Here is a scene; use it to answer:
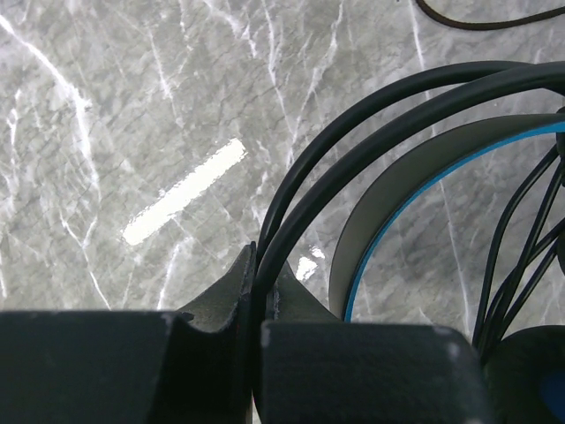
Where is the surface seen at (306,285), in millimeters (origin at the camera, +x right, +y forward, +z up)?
(21, 283, -58)

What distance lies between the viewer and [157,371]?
0.033 metres

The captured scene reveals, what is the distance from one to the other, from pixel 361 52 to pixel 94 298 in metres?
0.287

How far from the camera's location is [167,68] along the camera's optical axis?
0.251 meters

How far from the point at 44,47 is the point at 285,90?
0.586 feet

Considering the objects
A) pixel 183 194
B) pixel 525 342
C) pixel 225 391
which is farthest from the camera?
pixel 183 194

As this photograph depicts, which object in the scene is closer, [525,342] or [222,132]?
[525,342]

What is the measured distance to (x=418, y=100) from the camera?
255mm

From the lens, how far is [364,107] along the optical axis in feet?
0.372

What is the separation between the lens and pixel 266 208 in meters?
0.270

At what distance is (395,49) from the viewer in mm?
247

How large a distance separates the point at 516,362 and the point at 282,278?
139mm

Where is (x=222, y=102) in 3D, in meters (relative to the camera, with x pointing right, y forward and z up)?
(-0.043, 0.256, 0.082)

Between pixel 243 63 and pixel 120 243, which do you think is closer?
pixel 243 63

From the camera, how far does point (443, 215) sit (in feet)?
0.888

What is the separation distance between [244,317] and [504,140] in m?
0.089

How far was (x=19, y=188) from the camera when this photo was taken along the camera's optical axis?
0.884 ft
